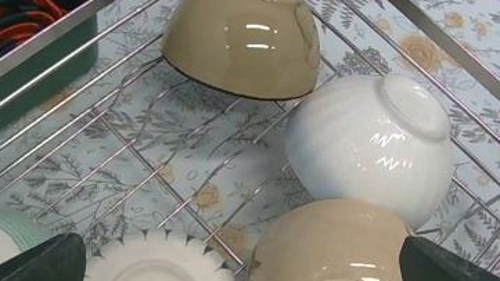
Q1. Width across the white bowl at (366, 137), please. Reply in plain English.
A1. 10.7 cm or so.

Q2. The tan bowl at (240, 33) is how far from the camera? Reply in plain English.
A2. About 33.5 cm.

